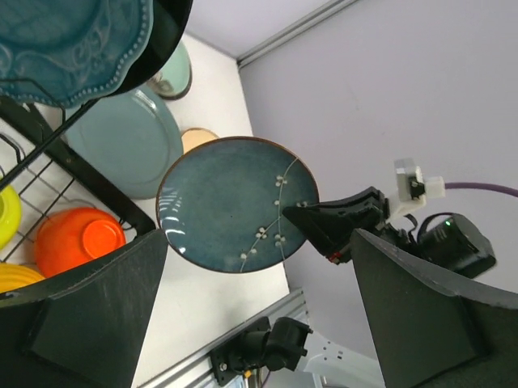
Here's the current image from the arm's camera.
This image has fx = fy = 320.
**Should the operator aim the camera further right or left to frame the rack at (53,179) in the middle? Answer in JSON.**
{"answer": "left"}

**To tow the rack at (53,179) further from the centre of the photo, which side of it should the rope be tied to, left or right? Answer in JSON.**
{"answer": "left"}

